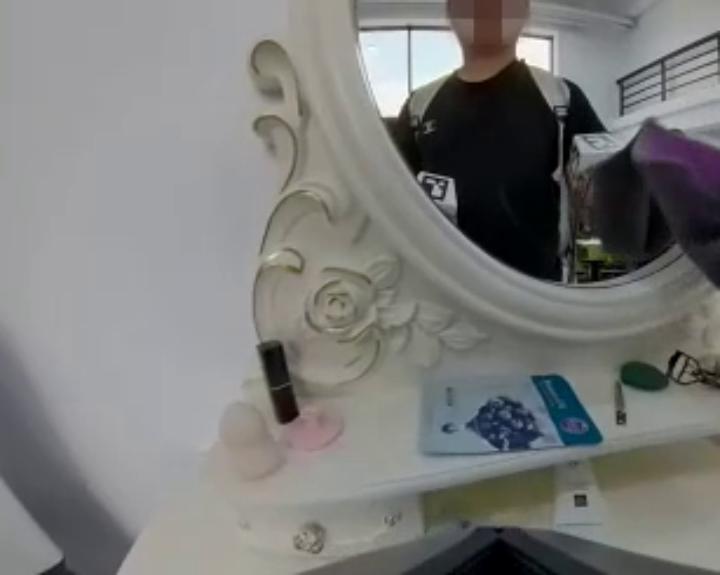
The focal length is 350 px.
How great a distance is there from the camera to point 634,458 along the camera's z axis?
26.5cm

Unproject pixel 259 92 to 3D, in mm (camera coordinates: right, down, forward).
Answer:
(-93, -166, 311)

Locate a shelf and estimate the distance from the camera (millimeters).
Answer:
(371, 465), 247 millimeters

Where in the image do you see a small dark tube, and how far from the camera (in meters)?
[280, 383], 0.320 meters

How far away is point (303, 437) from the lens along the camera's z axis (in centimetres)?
29.4

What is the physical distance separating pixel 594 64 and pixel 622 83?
524 millimetres

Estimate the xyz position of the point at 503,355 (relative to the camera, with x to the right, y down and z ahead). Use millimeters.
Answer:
(139, 65, 326)

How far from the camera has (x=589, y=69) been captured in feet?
13.618

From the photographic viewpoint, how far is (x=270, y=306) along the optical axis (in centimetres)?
34.2

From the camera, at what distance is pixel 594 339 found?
0.291 meters

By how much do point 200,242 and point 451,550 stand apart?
1.142 feet

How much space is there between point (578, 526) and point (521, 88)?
80.1 cm

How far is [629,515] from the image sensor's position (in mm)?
210

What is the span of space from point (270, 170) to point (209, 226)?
0.257 feet

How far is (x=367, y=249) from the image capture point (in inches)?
12.68

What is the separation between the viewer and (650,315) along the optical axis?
0.902 ft

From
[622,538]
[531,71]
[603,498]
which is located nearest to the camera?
[622,538]

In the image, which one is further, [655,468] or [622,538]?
[655,468]

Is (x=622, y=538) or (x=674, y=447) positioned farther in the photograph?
(x=674, y=447)
